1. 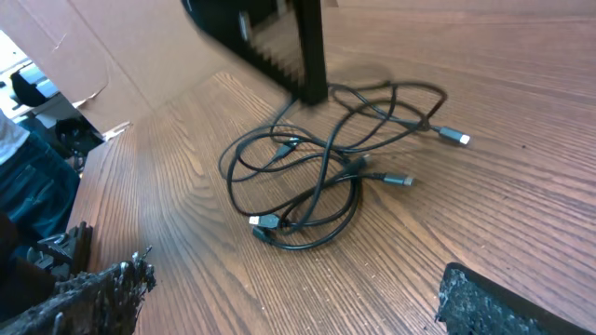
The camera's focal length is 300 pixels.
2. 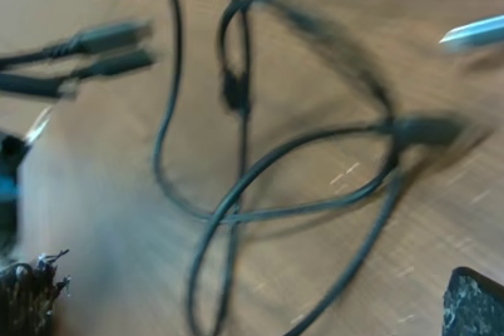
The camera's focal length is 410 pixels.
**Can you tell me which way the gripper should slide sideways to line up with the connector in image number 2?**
right

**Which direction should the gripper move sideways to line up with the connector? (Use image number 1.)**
right

